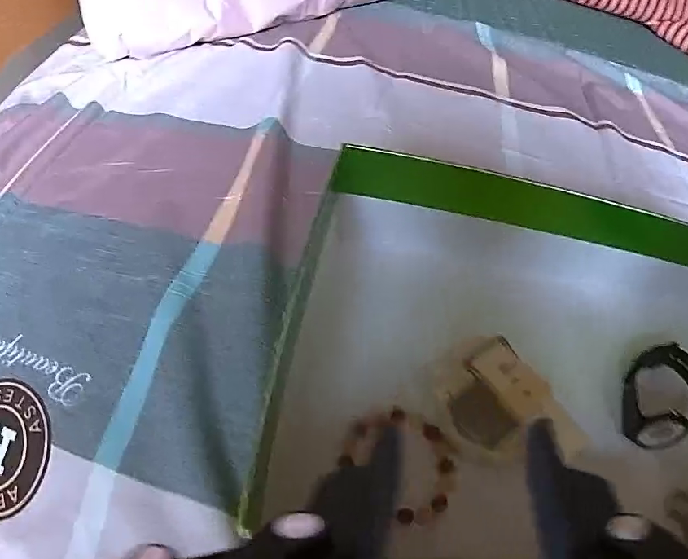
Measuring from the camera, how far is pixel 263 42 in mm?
497

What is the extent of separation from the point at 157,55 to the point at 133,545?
458 millimetres

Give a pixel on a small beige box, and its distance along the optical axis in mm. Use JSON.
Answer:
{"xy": [510, 380], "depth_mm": 199}

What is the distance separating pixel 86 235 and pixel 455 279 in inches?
9.84

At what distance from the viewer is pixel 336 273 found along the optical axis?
11.91 inches

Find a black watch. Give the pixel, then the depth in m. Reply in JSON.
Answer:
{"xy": [664, 396], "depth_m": 0.256}

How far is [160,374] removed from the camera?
0.253 meters

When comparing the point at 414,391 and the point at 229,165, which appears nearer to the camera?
the point at 414,391

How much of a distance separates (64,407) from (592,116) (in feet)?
1.748

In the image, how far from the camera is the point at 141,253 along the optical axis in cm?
30.5

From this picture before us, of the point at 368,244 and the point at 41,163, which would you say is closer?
the point at 368,244

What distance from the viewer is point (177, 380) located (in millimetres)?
251

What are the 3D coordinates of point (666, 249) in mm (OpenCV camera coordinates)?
(203, -22, 271)

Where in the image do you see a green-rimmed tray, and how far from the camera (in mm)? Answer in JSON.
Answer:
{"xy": [542, 204], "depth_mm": 270}

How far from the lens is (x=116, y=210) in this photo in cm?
32.8

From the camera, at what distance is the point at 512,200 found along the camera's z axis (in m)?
0.271

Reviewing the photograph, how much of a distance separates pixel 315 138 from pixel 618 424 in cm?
30.2

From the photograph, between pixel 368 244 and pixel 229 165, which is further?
pixel 229 165

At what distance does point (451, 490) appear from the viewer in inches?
8.69

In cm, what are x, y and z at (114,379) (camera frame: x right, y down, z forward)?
(-12.7, 5.1, 24.9)

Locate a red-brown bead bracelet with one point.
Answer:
(428, 510)
